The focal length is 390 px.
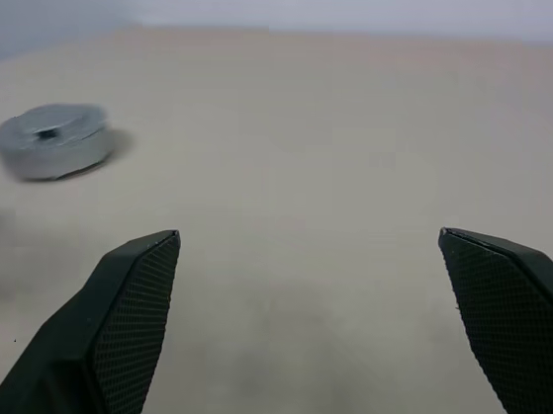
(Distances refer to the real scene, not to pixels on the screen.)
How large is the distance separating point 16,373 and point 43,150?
10.87 inches

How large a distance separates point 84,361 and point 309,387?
104 millimetres

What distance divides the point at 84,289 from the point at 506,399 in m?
0.082

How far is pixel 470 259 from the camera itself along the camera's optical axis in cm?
9.0

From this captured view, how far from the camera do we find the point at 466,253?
0.299ft

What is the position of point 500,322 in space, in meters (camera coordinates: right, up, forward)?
(0.045, -0.023, 0.079)

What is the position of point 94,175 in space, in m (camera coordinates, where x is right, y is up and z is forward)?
(-0.144, 0.025, 0.304)

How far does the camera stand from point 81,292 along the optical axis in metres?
0.067

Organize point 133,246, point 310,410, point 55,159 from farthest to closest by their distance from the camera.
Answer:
point 55,159 → point 310,410 → point 133,246

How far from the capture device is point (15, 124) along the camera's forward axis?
307mm

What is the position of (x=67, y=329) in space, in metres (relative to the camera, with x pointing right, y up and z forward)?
(-0.033, -0.019, 0.060)

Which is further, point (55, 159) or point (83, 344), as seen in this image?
point (55, 159)

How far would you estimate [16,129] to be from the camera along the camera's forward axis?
0.299 metres

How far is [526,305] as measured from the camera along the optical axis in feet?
0.233

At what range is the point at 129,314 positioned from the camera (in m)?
0.069

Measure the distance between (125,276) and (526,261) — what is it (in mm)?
75

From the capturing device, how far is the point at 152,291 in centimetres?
8.3

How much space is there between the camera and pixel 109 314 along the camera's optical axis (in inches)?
2.48

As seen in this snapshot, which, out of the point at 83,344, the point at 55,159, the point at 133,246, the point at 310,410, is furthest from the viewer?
the point at 55,159

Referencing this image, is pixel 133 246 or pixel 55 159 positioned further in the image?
pixel 55 159

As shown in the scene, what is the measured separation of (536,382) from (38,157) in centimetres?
32.1

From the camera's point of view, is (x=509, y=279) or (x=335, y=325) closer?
(x=509, y=279)
